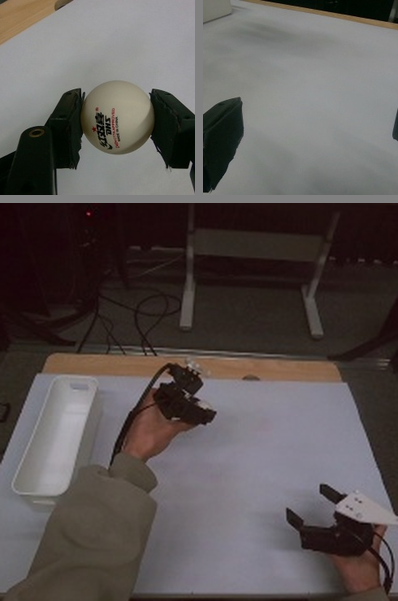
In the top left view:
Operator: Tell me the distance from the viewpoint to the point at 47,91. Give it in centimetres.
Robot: 24.7 cm
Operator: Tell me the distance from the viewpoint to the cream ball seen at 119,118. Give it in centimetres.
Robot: 8.1 cm
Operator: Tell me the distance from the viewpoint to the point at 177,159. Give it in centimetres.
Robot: 7.7 cm
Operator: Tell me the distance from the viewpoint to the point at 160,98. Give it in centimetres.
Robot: 9.2 cm
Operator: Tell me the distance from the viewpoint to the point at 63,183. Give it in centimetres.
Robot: 20.6 cm
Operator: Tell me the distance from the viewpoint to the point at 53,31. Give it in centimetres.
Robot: 28.5 cm
